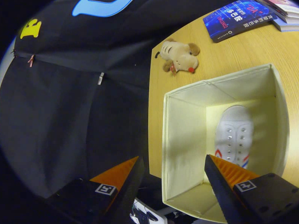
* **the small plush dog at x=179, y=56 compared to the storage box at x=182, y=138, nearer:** The storage box.
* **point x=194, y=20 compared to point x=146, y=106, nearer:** Point x=194, y=20.
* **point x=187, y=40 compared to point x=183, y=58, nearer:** Point x=183, y=58.
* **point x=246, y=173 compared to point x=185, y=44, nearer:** Point x=246, y=173.
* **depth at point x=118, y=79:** 38.4 inches.
